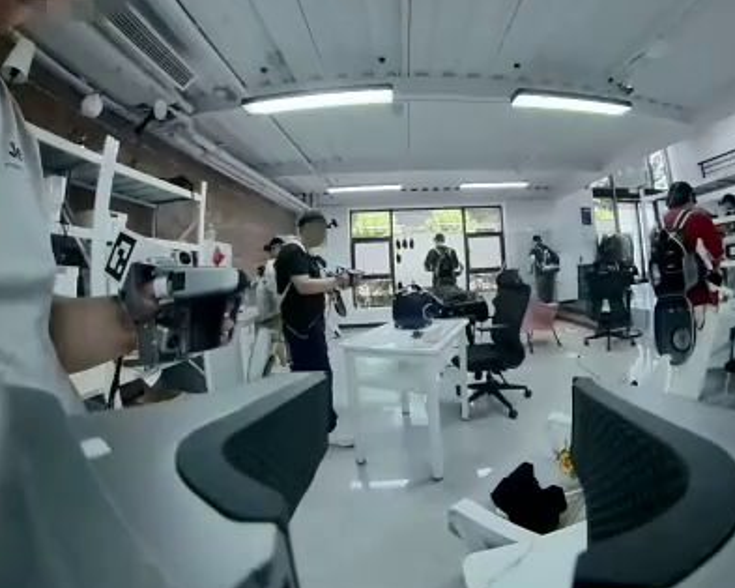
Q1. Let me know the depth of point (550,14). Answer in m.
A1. Somewhere near 1.055 m.

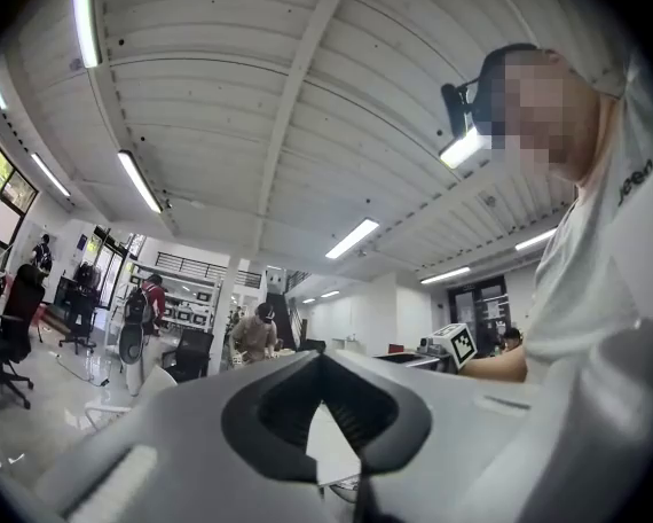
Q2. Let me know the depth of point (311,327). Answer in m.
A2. Somewhere near 6.274 m.

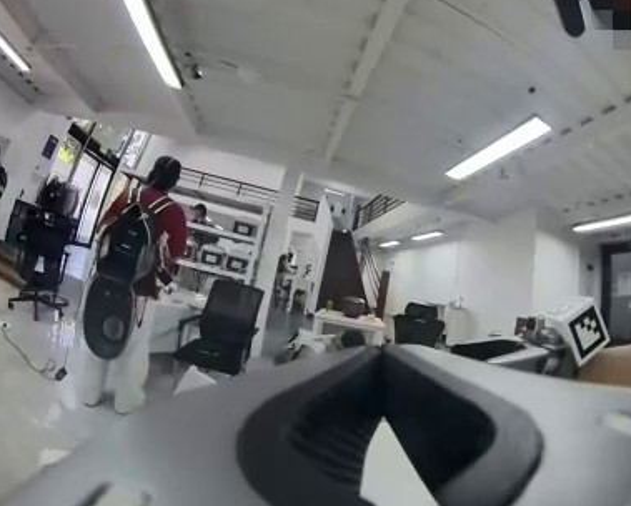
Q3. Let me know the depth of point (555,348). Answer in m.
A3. Somewhere near 0.214 m.

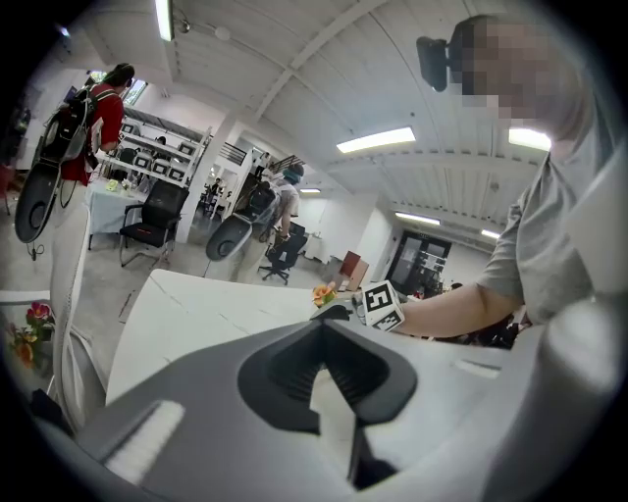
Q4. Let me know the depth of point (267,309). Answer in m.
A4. Somewhere near 0.461 m.

